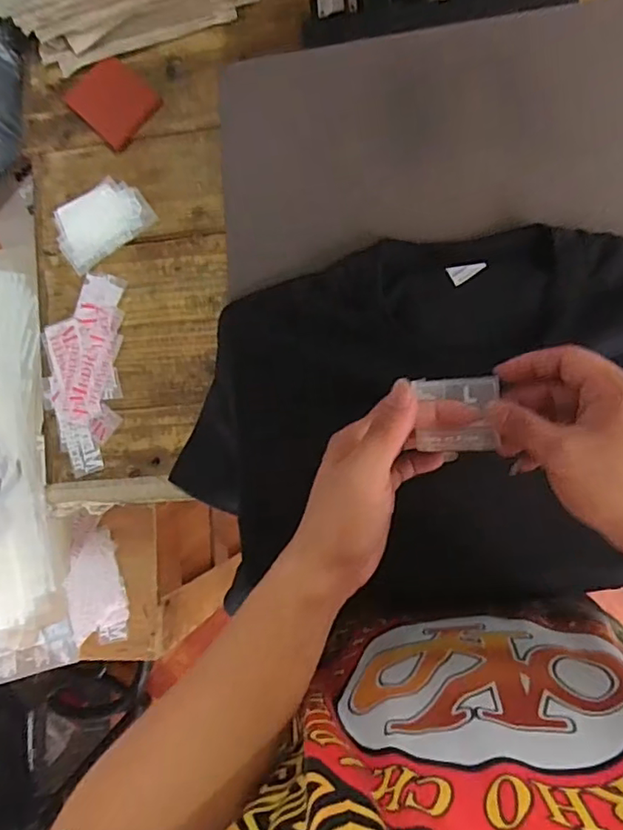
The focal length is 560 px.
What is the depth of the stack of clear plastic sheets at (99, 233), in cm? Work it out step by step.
Opposite edges: (60, 250), (140, 192)
Real span ≈ 11.2 cm
Span in the image = √((140 − 60)² + (250 − 192)²) = 99 px
Depth = focal length × real span / span in the image = 560 × 11.2 / 99 = 63.4 cm
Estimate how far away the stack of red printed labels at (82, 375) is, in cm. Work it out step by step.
Opposite edges: (88, 274), (82, 477)
Real span ≈ 23.0 cm
Span in the image = √((88 − 82)² + (477 − 274)²) = 203 px
Depth = focal length × real span / span in the image = 560 × 23.0 / 203 = 63.4 cm
